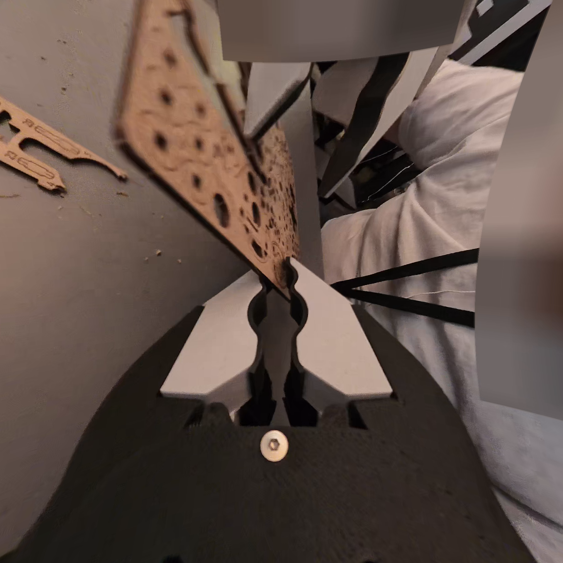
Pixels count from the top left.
Quick sanity check: the loose wooden offcut seen at <34, 166> more than 3 inches out from the camera?
1: No
2: Yes
2: Yes
From where this photo was taken, how far away is the laser-cut wooden parts sheet seen at <188, 145>?
1: 2.5 inches
2: 1.6 inches
3: 3.9 inches
4: 1.0 inches
1: 2.5 inches
Give me the depth of the spot at pixel <164, 426>.
1: 2.3 inches
2: 3.4 inches
1: 2.3 inches
Depth to the table seen at <75, 304>, please.
1: 4.3 inches
2: 2.8 inches
1: 4.3 inches
Would you say the spot at pixel <85, 208> sits under 2 inches away from the camera?
1: Yes
2: No
2: No
